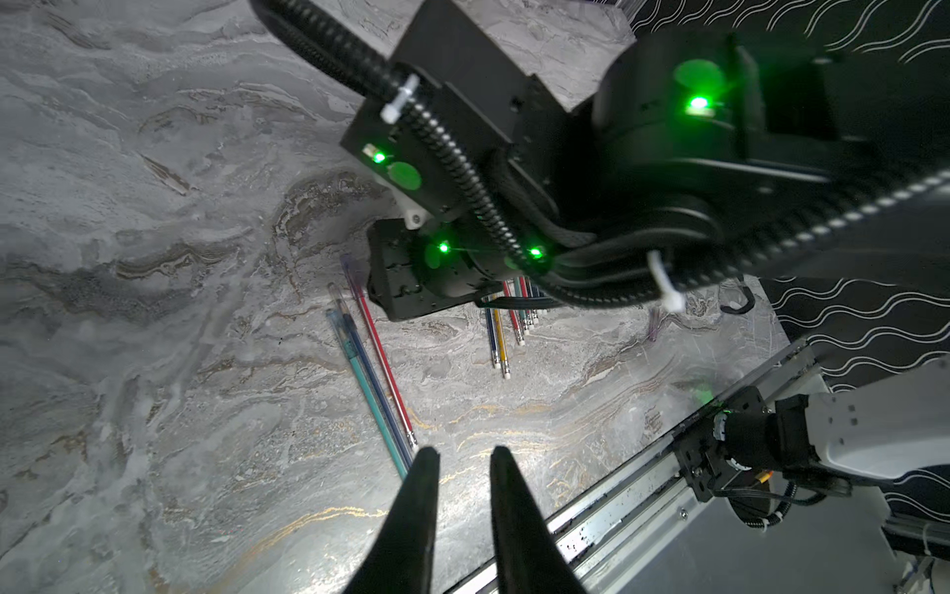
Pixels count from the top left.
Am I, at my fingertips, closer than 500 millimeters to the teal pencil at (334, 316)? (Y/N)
Y
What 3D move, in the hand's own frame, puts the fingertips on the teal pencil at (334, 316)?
left 129 millimeters / down 87 millimeters / forward 212 millimeters
